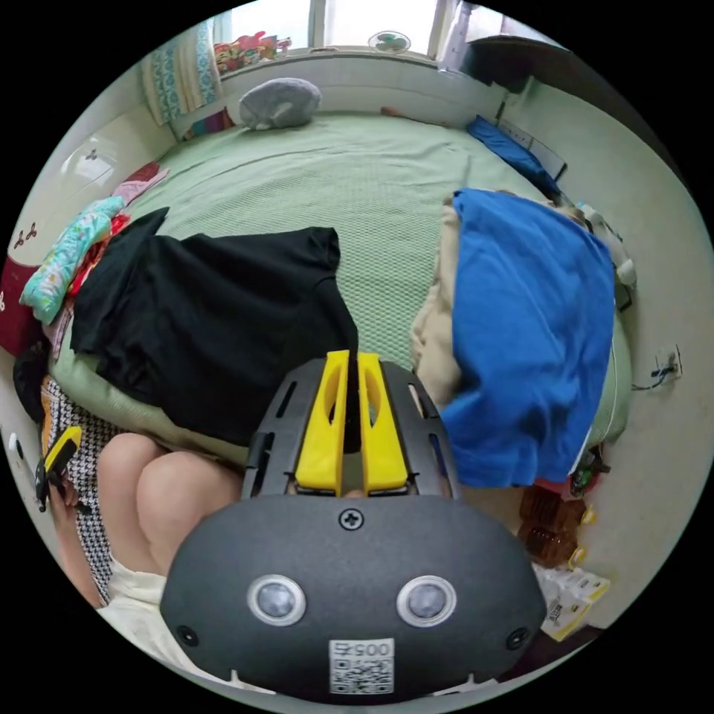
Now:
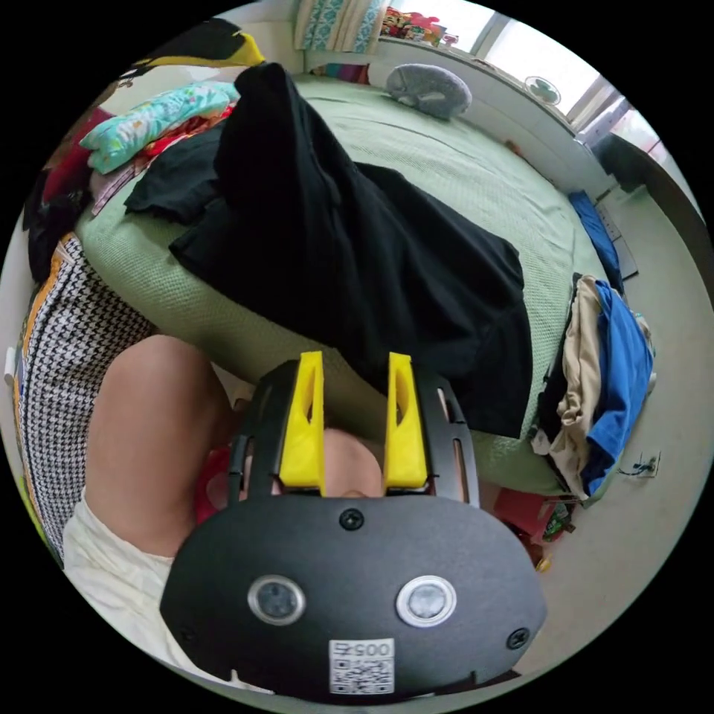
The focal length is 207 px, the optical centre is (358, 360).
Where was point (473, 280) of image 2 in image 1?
[266, 300]
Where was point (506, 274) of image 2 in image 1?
[299, 265]
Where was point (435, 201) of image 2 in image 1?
[232, 241]
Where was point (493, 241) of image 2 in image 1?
[293, 239]
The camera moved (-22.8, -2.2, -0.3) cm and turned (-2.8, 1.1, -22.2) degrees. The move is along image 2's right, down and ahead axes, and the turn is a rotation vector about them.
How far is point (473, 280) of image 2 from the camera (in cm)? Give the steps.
Same point in image 1: (266, 300)
Lens distortion: too large to triangulate
Depth ≈ 23.3 cm
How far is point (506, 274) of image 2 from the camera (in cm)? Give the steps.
Same point in image 1: (299, 265)
Lens distortion: too large to triangulate
Depth ≈ 22.9 cm
